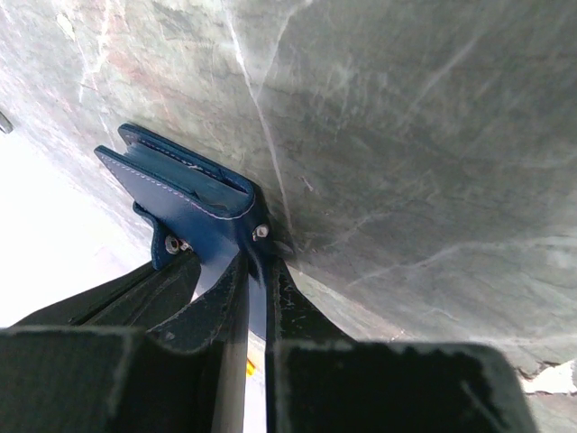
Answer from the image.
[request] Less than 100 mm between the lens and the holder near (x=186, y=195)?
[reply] No
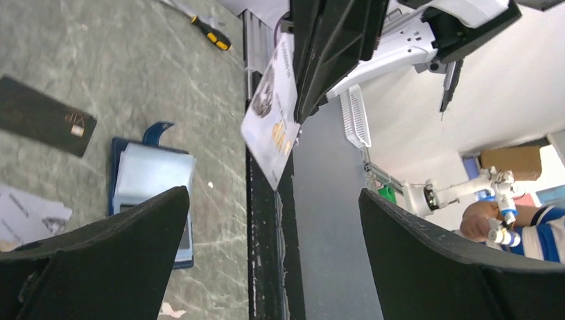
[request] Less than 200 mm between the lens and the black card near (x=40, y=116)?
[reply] No
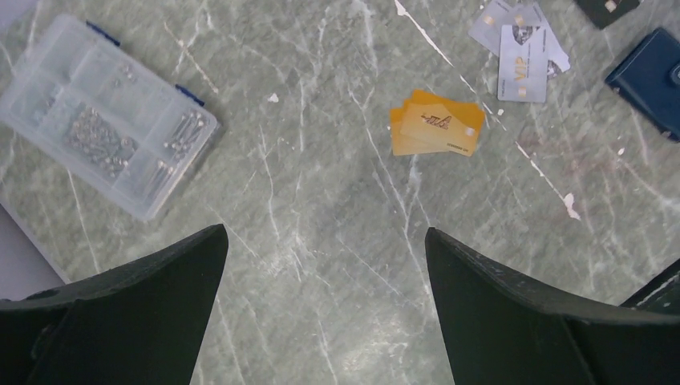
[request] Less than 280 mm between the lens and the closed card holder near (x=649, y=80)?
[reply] No
